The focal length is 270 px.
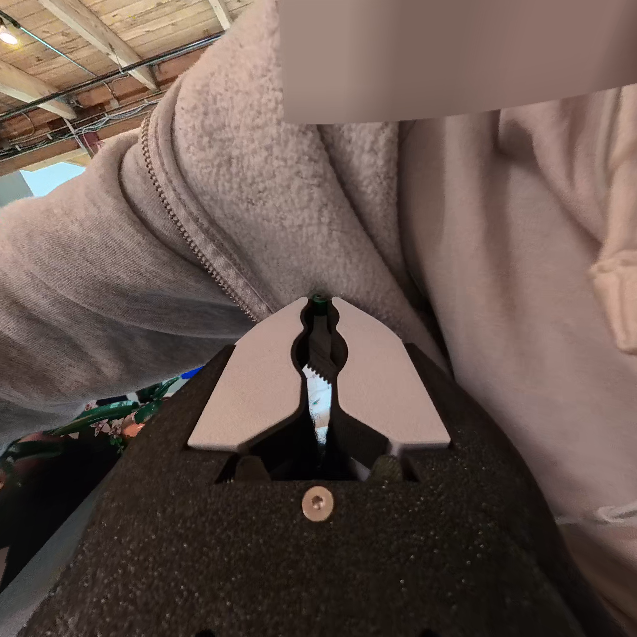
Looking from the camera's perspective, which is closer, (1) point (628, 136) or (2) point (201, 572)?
(2) point (201, 572)

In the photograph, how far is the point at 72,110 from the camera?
3643mm

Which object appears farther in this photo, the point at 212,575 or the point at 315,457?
the point at 315,457

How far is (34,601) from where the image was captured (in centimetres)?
23.3

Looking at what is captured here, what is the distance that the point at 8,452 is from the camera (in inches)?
10.77

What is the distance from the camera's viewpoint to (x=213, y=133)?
0.371 feet

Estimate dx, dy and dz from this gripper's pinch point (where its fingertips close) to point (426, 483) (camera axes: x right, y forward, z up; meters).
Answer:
(0.022, -0.089, -0.043)

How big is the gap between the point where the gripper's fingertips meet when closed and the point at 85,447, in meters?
0.41

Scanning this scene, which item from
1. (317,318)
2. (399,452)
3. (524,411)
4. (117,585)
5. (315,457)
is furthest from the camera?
(315,457)

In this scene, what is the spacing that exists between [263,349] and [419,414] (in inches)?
2.09

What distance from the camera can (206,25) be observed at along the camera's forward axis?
10.274ft

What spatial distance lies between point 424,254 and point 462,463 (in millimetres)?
92

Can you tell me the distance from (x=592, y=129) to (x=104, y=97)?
5511mm

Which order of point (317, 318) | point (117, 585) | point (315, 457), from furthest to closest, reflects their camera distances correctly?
point (315, 457) > point (317, 318) > point (117, 585)

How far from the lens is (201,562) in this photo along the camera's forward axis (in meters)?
0.04

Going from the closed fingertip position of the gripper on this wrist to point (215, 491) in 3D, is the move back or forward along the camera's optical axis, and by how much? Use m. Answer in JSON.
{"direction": "back", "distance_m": 0.092}

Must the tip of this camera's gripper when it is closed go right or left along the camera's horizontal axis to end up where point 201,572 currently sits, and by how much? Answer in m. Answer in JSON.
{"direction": "left", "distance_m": 0.019}

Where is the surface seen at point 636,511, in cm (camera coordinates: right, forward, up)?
(10.2, 8.6, -6.2)

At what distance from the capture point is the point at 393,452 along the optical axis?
63mm

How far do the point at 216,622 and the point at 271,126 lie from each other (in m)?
0.14

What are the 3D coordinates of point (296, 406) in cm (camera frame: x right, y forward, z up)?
(-0.6, 7.3, -2.4)

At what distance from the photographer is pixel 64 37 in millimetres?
2786

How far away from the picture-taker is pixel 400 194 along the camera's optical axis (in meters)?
0.12

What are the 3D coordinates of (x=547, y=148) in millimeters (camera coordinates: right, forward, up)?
(80, 93, 59)

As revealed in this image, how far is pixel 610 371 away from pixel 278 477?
22.3 cm

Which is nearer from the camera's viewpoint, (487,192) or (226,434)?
(226,434)

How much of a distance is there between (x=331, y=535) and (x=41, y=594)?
14.76 inches
